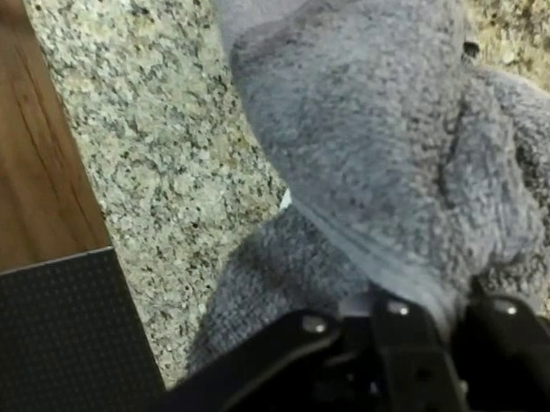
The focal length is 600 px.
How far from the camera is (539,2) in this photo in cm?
46.8

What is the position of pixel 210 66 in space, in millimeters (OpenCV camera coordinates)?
(-53, -116, 509)

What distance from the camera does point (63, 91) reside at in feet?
1.731

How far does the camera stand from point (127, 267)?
0.565 m

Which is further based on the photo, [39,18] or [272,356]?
[39,18]

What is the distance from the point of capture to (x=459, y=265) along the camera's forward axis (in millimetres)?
134

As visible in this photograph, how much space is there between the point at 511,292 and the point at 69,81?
0.462m

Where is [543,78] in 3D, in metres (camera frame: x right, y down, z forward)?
(0.219, -0.104, 0.481)

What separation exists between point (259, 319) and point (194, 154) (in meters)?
0.383

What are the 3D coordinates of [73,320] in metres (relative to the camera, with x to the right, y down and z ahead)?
(-0.510, 0.291, 1.548)

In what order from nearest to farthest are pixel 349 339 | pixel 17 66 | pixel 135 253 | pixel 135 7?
pixel 349 339
pixel 135 7
pixel 135 253
pixel 17 66

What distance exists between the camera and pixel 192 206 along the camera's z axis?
543 mm

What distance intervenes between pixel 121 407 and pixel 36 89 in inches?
32.91

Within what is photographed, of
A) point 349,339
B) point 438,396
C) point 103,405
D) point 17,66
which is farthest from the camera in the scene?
point 103,405

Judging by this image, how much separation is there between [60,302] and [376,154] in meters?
1.528

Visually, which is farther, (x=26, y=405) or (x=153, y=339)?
(x=26, y=405)

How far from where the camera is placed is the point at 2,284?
1.536m

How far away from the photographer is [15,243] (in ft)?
4.940

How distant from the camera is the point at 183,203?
0.543 meters

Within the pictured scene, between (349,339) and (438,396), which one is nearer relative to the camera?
(438,396)

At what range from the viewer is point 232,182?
1.751ft

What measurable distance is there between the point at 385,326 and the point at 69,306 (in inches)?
60.44

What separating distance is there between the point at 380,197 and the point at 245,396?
6.0 centimetres
